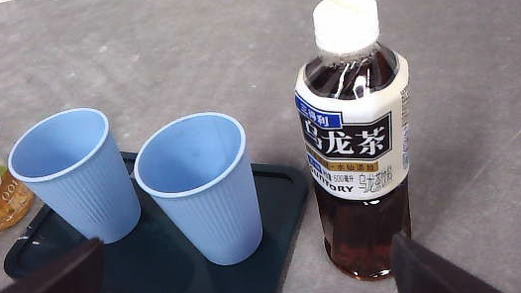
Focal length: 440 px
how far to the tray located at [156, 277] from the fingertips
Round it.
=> Roughly 27 centimeters.
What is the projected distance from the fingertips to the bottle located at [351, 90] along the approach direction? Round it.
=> 11 centimeters along the approach axis.
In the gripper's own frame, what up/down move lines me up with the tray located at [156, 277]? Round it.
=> Shift 17 centimeters down.
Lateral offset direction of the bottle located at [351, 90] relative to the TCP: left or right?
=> My answer: right.
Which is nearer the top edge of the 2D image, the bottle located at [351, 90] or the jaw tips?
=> The bottle located at [351, 90] is closer to the top edge than the jaw tips.
